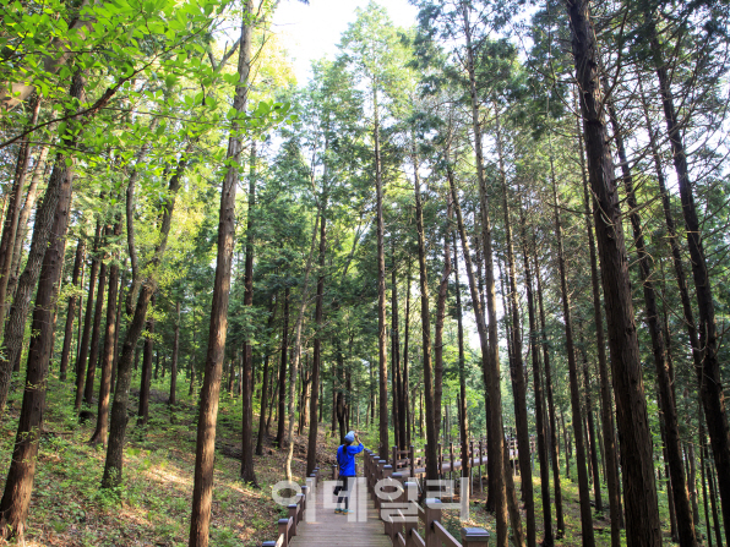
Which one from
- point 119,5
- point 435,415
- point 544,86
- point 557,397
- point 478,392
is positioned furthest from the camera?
point 478,392

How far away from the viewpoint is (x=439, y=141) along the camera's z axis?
1194 centimetres

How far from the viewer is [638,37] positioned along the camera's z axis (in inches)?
279

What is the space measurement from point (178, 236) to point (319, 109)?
313 inches

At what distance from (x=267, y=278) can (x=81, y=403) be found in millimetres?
8155

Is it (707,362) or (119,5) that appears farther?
(707,362)

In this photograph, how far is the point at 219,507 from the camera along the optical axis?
1050cm

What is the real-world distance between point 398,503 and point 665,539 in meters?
19.7

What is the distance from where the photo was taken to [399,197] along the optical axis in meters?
19.0

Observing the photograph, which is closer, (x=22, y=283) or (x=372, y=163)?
(x=22, y=283)

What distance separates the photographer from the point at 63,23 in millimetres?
2402

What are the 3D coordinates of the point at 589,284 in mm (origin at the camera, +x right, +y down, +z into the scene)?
(7418, 363, 13325)

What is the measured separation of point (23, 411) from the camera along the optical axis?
6.67 meters

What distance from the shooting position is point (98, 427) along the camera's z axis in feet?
38.9

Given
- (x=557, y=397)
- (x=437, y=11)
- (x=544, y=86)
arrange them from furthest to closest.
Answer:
(x=557, y=397) → (x=437, y=11) → (x=544, y=86)

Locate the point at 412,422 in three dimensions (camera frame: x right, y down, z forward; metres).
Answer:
(3.51, 11.12, 30.23)

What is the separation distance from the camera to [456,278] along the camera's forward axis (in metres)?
19.3

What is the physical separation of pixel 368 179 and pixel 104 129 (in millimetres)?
13032

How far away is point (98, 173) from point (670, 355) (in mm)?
13989

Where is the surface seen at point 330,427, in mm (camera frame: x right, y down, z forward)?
(-3010, 13322, 35134)

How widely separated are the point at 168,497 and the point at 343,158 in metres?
12.2

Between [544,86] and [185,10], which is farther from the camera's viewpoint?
[544,86]

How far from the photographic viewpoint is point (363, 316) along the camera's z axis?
18.1 meters
